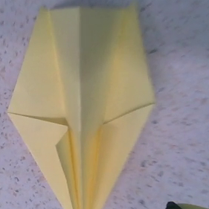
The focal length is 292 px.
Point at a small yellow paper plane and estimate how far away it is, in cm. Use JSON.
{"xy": [82, 114], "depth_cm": 22.3}
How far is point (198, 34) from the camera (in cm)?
24.5
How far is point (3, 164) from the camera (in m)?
0.265
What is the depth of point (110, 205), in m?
0.248
